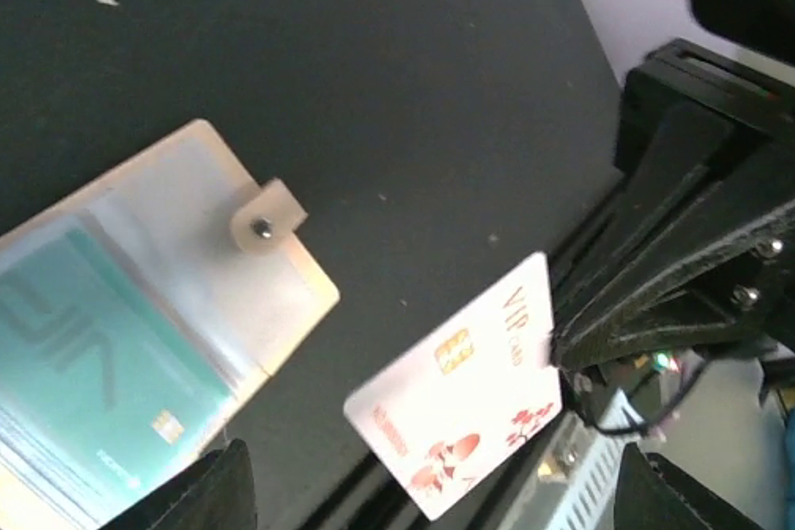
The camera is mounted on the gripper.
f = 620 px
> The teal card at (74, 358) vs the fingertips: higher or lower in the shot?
higher
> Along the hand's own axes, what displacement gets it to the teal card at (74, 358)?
left 124 mm / down 47 mm / forward 101 mm
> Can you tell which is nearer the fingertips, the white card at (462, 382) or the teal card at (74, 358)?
the white card
